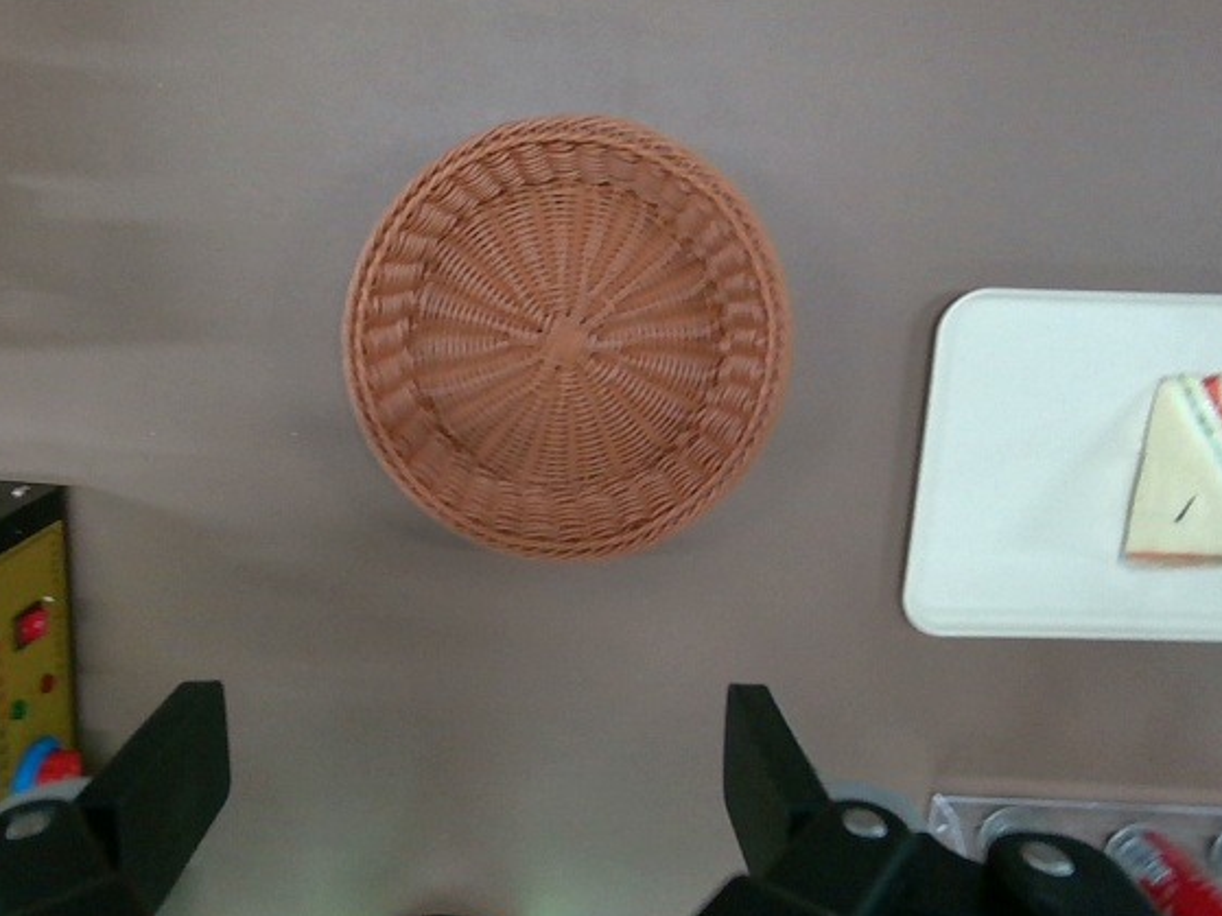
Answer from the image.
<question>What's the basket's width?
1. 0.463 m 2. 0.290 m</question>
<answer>2. 0.290 m</answer>
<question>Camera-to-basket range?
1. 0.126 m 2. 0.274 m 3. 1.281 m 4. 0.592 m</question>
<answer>4. 0.592 m</answer>
